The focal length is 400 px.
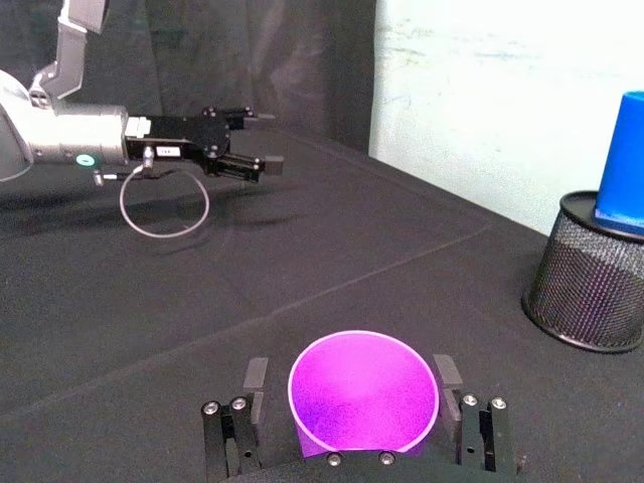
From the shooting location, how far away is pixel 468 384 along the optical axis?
271 millimetres

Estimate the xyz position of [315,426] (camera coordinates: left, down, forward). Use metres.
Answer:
(0.003, 0.099, 0.212)

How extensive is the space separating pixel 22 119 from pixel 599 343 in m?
0.505

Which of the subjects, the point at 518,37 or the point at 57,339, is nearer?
the point at 57,339

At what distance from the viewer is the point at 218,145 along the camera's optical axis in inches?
15.20

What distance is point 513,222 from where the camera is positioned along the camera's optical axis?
0.482m

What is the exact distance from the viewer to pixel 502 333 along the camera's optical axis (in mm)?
316

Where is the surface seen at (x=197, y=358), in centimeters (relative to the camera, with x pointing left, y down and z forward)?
(8.9, 8.4, 28.6)

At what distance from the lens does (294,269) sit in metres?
0.390

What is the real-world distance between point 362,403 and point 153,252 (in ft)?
0.942

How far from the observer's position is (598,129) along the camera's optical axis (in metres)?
0.618

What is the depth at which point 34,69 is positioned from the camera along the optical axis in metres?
0.643

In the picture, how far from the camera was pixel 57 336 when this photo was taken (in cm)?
30.2

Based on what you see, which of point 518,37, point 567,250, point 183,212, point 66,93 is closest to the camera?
point 567,250

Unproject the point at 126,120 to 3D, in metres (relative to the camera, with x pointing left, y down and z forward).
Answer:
(0.187, -0.117, 0.377)

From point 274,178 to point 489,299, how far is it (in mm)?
360

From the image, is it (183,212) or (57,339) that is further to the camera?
(183,212)

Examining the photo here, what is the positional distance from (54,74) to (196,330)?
0.237 m

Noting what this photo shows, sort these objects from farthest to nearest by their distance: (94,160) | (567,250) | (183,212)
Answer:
(183,212) > (94,160) > (567,250)

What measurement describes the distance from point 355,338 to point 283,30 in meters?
0.793

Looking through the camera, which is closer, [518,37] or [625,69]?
[625,69]

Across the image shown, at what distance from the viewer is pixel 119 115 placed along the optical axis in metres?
0.366

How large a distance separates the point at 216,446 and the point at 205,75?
2.614ft
